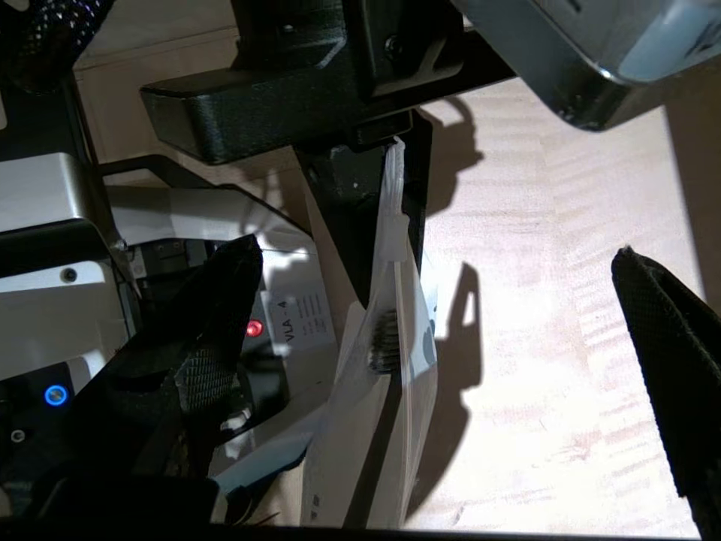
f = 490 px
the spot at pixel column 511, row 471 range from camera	258mm.
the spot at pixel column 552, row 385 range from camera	260mm.
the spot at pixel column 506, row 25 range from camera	69mm.
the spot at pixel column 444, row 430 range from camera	257mm.
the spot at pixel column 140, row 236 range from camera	775mm.
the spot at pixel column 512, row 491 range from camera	258mm.
